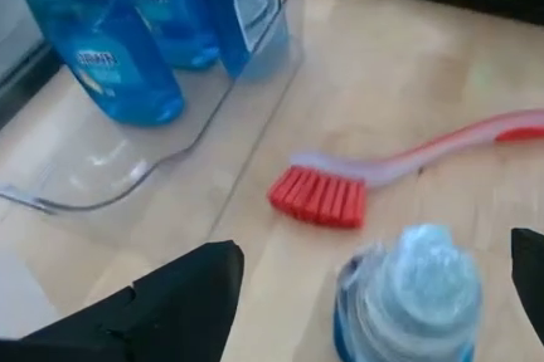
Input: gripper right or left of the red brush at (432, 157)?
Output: left
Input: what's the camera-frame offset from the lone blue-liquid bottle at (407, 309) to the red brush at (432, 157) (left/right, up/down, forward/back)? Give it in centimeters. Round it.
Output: 5 centimetres to the right, 5 centimetres up and 20 centimetres forward
